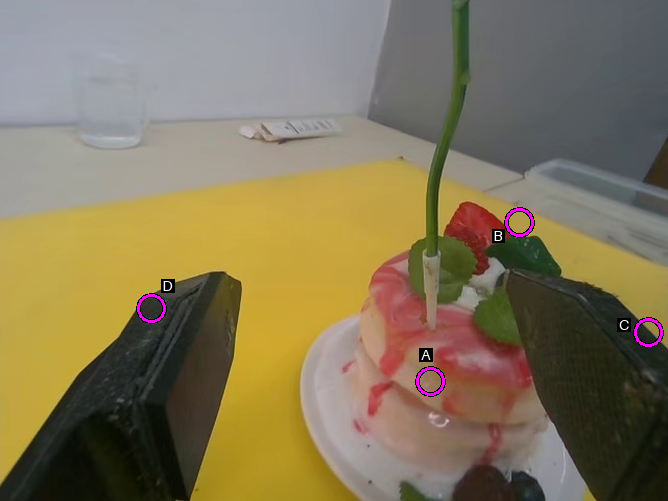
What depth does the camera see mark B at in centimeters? 44.4 cm
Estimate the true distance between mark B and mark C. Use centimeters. 41.0 cm
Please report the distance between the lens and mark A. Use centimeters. 13.9 cm
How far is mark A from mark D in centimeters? 9.9 cm
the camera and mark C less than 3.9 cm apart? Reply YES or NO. NO
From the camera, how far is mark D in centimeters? 7.2 cm
